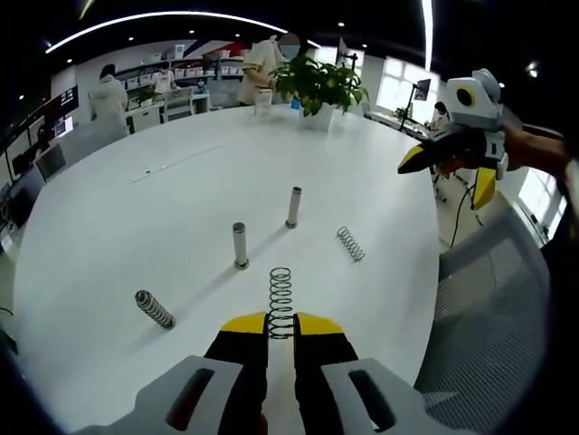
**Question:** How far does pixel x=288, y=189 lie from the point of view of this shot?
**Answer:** That's 33.4cm.

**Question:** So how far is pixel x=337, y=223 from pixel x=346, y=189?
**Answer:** Looks like 11.3cm.

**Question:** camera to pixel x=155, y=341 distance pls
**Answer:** I'd estimate 12.7cm.

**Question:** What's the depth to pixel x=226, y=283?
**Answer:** About 18.9cm.

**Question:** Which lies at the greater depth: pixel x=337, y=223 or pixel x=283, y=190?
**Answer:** I think pixel x=283, y=190.

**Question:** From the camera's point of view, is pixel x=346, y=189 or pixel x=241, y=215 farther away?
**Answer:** Pixel x=346, y=189 lies farther out.

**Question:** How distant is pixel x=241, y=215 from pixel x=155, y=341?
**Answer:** ~20.1cm

